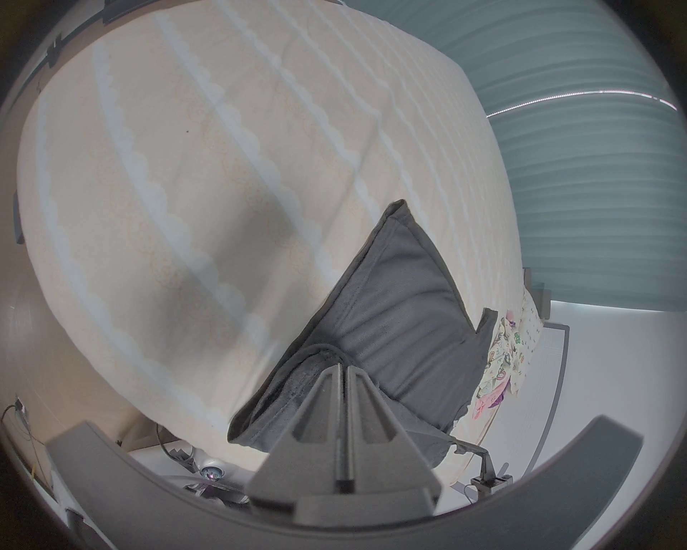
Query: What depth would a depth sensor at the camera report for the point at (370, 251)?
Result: roughly 7.0 inches
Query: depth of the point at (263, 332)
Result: roughly 5.0 inches
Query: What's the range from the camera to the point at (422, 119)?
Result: roughly 9.4 inches
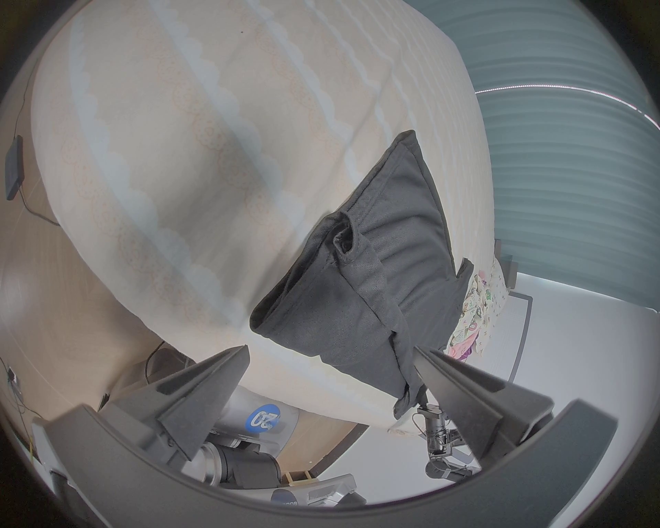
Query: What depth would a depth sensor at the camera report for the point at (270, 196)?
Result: roughly 4.4 inches
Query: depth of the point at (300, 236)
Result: roughly 5.2 inches
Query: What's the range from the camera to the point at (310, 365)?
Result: roughly 6.4 inches
